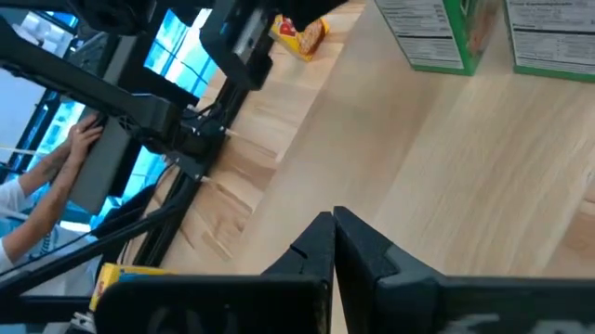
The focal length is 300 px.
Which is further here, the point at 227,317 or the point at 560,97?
the point at 560,97

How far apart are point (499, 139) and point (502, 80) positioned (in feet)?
0.128

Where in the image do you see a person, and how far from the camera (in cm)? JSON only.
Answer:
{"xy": [56, 186], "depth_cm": 93.3}

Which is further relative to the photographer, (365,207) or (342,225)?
(365,207)

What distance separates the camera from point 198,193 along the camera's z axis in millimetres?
618

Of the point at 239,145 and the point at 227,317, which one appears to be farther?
the point at 239,145

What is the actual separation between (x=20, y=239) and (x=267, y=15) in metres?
1.120

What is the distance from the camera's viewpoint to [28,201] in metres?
1.086

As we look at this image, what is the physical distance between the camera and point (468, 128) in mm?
182

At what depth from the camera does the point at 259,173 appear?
519 mm

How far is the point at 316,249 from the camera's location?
7.1cm

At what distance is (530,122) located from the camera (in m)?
0.163

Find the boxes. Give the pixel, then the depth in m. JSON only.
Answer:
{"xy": [437, 37], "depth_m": 0.171}

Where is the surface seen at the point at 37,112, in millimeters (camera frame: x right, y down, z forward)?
(-2056, -428, 2317)

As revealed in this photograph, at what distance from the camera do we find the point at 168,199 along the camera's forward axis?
0.645 m

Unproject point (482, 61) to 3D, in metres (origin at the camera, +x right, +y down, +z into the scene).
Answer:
(0.115, -0.068, 0.190)

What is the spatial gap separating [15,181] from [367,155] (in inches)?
55.70

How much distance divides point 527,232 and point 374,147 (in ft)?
0.343

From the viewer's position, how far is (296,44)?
508mm
